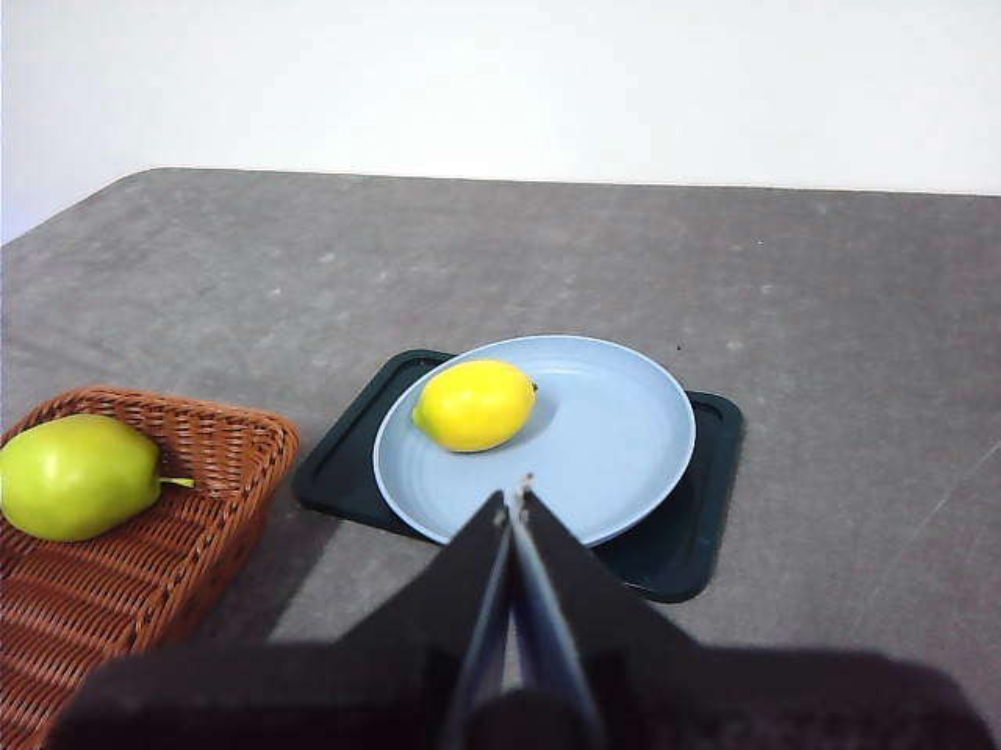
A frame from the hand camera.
At what distance from the camera does the basket at [119, 592] appear?
Options: 40 centimetres | 24 centimetres
40 centimetres
Could you check which is nearer to the camera, the plate at [606, 441] or the black tray at [665, 555]?
Options: the plate | the black tray
the black tray
How wide is the lemon at [477, 402], for grasping purposes?
Options: 3 centimetres | 5 centimetres | 7 centimetres | 11 centimetres
7 centimetres
